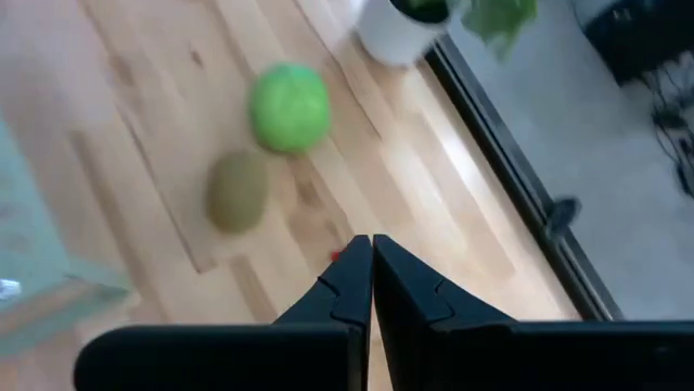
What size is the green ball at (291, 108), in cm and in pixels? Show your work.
Physical size ≈ 7.6 cm
Edge pixels: (291, 64), (291, 151)
Size in pixels = 151 − 64 = 87 px
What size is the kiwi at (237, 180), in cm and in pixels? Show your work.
Physical size ≈ 6.9 cm
Edge pixels: (237, 151), (237, 231)
Size in pixels = 231 − 151 = 80 px
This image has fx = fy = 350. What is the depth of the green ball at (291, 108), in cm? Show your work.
Depth = focal length × physical size ÷ size in pixels = 350 × 7.6 ÷ 87 = 30.6 cm
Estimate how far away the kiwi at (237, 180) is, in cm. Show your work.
Depth = focal length × physical size ÷ size in pixels = 350 × 6.9 ÷ 80 = 30.2 cm
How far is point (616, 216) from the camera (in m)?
1.847
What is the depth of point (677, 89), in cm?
227.2
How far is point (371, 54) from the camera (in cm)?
42.2
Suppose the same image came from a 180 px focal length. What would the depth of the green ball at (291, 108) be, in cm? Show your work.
Depth = focal length × physical size ÷ size in pixels = 180 × 7.6 ÷ 87 = 15.7 cm
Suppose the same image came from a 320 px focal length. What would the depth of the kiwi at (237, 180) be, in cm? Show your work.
Depth = focal length × physical size ÷ size in pixels = 320 × 6.9 ÷ 80 = 27.6 cm
